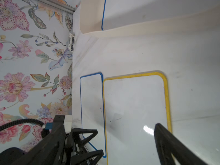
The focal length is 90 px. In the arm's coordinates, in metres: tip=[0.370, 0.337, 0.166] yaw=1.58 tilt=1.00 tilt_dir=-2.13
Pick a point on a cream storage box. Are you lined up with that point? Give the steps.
Cream storage box: at (90, 18)
Where the gripper would land, going straight down: (169, 107)
Error right in the picture: about -0.258 m
Error up in the picture: about 0.278 m
Picture right, in the arm's axes = (cos(yaw), sin(yaw)) = (cos(1.58), sin(1.58)) = (-0.009, 1.000)
Picture up, in the arm's axes = (-sin(yaw), cos(yaw)) = (-1.000, -0.009)
Move = error right * picture right + error up * picture up = -0.258 * (-0.009, 1.000) + 0.278 * (-1.000, -0.009) = (-0.276, -0.261) m
Target = tip + move = (0.370, 0.337) + (-0.276, -0.261) = (0.094, 0.076) m
Length of the move = sqrt((-0.276)^2 + (-0.261)^2) = 0.380 m
Lined up (within 0.02 m)? 0.380 >= 0.02, so no
